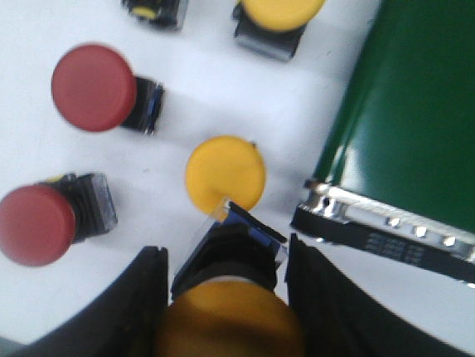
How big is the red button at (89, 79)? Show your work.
True size ~ 3.8 cm
Edge pixels: (74, 49), (113, 127)
Size in the image = sqrt((113 - 74)**2 + (127 - 49)**2) = 87 px
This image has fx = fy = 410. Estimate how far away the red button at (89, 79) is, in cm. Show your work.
Depth = focal length * true size / size in the image = 410 * 3.8 / 87 = 17.9 cm
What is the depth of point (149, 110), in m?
0.23
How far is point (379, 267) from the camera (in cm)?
26.3
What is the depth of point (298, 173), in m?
0.26
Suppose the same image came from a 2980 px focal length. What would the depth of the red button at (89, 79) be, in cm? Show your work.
Depth = focal length * true size / size in the image = 2980 * 3.8 / 87 = 130.2 cm
